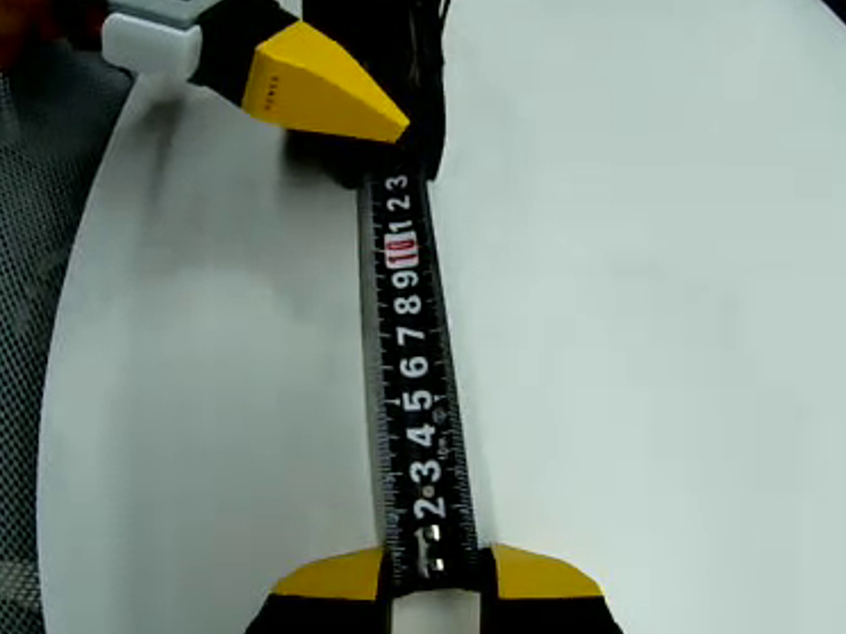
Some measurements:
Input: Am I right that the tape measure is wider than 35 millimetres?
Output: no
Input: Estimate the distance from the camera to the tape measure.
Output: I'd estimate 109 millimetres.
